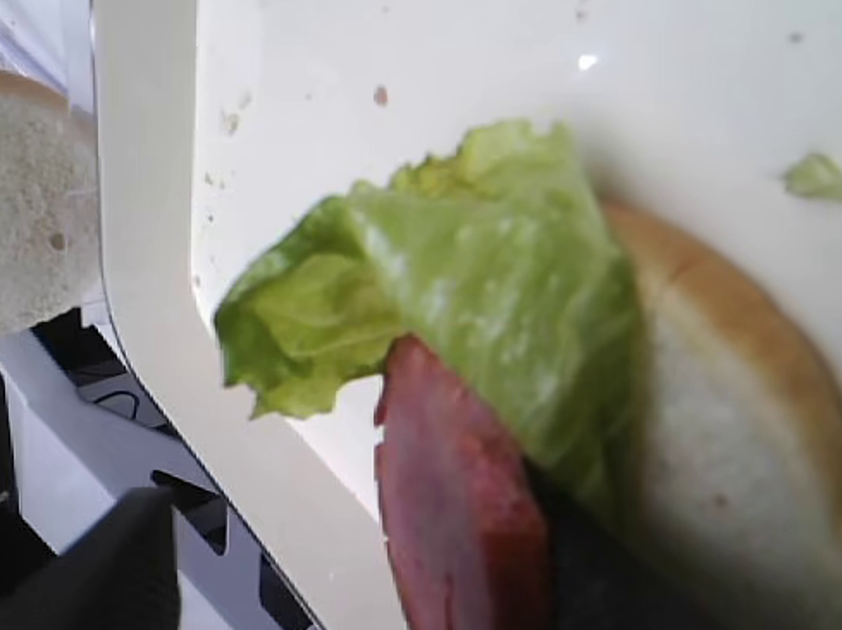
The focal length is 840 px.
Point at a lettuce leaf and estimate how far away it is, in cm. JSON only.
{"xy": [465, 298], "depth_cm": 10.4}
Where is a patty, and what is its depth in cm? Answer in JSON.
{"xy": [458, 574], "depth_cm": 11.2}
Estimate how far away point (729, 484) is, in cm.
10.6
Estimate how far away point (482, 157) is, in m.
0.12
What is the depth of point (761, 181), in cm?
10.6
